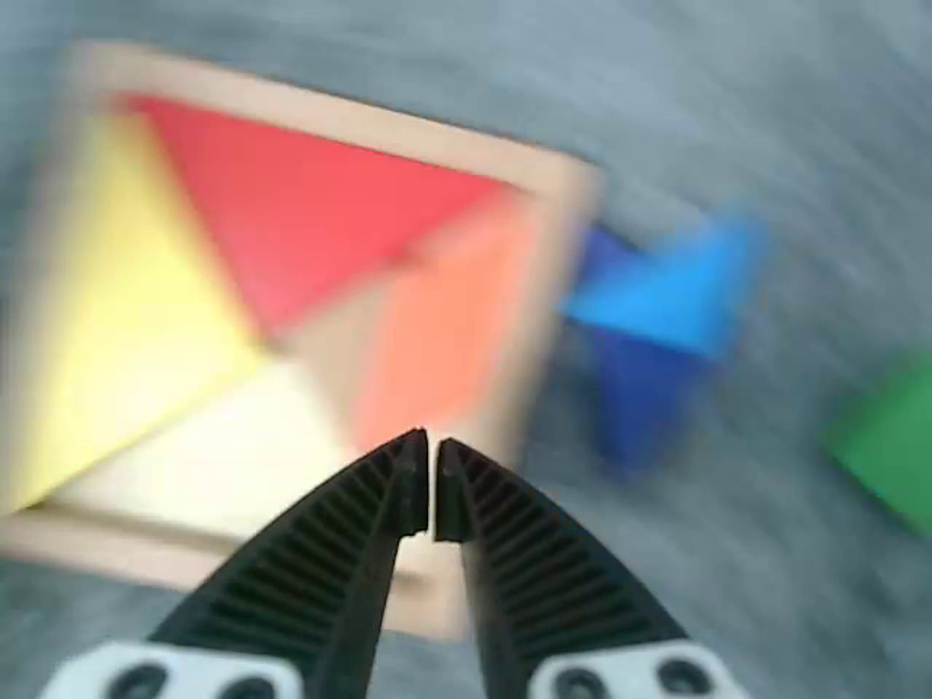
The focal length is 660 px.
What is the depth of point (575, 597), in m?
0.088
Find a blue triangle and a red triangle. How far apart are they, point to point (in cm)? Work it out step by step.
Blue triangle: at (648, 379), depth ≈ 15.8 cm
Red triangle: at (302, 211), depth ≈ 15.4 cm
Offset across the image ≈ 9.1 cm
Depth offset = 15.8 - 15.4 = 0.4 cm
Total distance = sqrt(offset across the image^2 + depth offset^2) = sqrt(9.1^2 + 0.4^2) = 9.1 cm
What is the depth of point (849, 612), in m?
0.167
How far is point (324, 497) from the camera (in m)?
0.104
